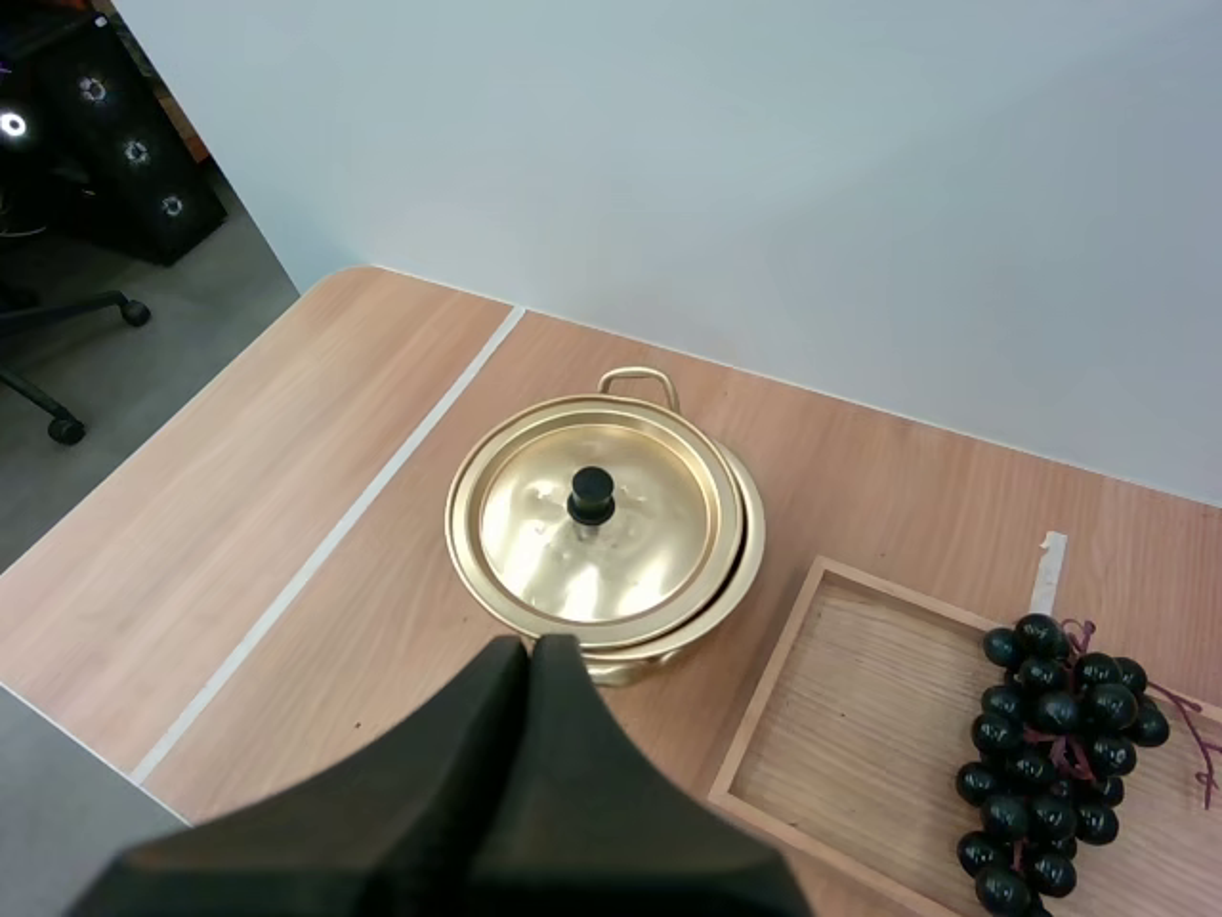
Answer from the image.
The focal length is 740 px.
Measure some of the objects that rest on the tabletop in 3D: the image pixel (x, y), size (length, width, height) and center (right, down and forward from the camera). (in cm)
gold metal pot: [627, 665], [11.7, 4.6, 7.2], [4.4, 9.8, 41.7] cm

